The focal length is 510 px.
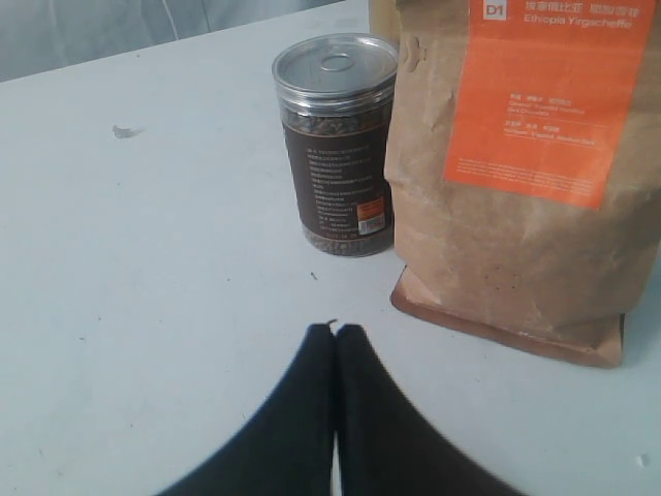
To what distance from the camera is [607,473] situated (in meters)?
0.213

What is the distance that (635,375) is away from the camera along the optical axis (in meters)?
0.245

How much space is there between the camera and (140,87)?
58.3 centimetres

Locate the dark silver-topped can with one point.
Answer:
(337, 144)

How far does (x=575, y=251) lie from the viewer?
0.217 metres

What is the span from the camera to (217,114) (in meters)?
0.510

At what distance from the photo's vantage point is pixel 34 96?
600 mm

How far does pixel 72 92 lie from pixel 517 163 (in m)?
0.549

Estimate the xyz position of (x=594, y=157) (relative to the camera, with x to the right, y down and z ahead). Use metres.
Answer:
(0.103, -0.026, 0.200)

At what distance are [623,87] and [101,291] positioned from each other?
308 mm

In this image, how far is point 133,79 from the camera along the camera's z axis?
0.604m

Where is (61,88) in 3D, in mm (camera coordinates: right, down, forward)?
(-317, -162, 609)

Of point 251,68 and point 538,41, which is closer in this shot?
point 538,41

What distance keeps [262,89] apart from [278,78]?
0.913 feet

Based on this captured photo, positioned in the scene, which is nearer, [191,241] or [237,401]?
[237,401]

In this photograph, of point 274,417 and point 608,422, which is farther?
point 608,422

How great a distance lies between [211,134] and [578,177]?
35.1 centimetres

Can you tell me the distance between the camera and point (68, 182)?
1.454 feet
